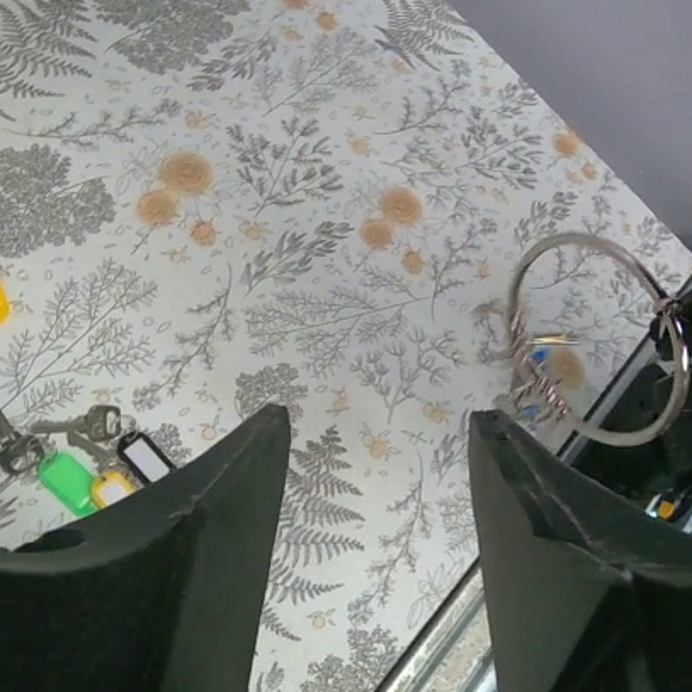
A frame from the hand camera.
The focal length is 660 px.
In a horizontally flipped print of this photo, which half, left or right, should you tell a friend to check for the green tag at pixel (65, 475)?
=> right
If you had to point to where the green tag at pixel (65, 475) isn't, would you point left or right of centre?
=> right
